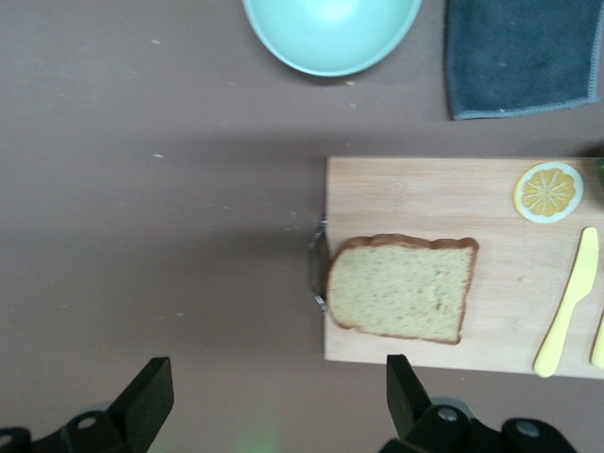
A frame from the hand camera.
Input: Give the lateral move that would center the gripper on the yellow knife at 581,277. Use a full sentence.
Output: The left-right offset of the yellow knife at 581,277 with respect to the end effector is 292 millimeters to the right.
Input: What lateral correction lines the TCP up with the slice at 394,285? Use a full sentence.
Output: The off-center distance of the slice at 394,285 from the gripper centerline is 106 millimeters to the right.
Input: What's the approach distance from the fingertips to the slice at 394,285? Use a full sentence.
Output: To be level with the slice at 394,285, the gripper must still advance 208 millimeters.
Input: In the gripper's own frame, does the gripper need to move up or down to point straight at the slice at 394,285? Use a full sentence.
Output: For pointing at the slice at 394,285, the required vertical shift in the end effector's frame is down.
